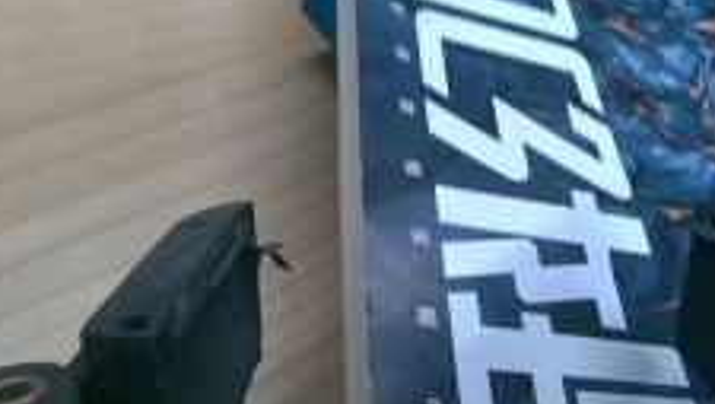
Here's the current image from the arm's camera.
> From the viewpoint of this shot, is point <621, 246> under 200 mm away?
yes
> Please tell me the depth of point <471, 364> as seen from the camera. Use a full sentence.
Point <471, 364> appears at a camera distance of 81 mm.
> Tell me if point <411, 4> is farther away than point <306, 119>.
no
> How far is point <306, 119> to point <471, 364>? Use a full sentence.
The actual distance between point <306, 119> and point <471, 364> is close to 114 mm.
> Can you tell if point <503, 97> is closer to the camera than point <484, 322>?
no
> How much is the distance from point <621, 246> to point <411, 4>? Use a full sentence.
The distance from point <621, 246> to point <411, 4> is 59 mm.
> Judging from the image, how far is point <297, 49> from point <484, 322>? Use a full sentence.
The straight-line distance between point <297, 49> and point <484, 322> is 132 mm.
